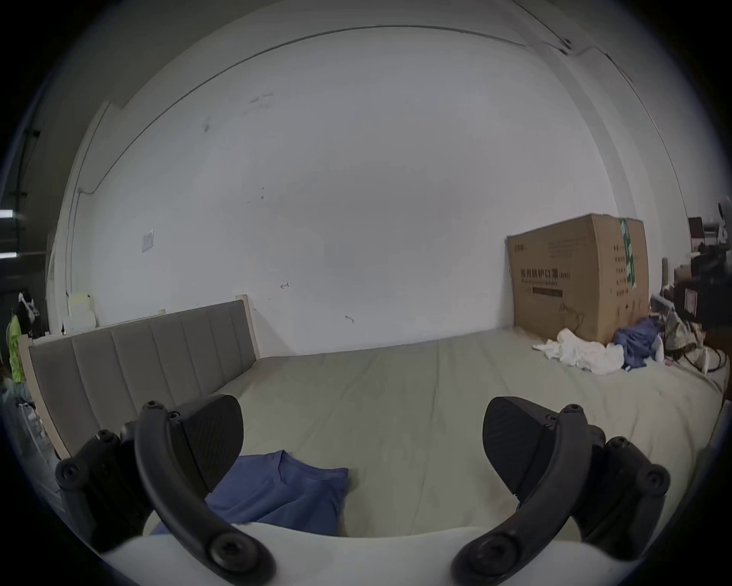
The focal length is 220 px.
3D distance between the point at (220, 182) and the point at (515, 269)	191 cm
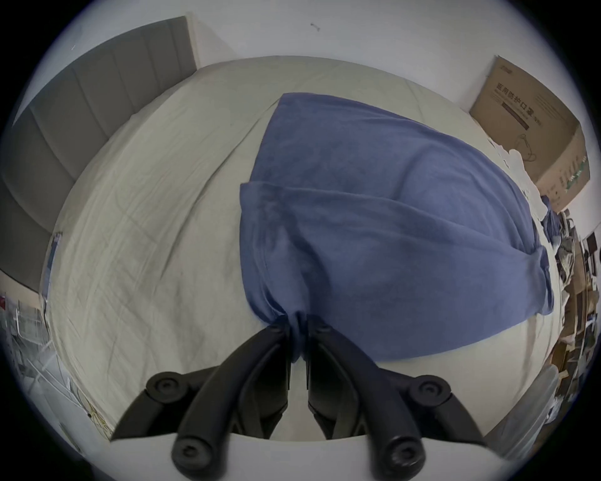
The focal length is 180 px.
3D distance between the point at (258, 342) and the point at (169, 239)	13 cm
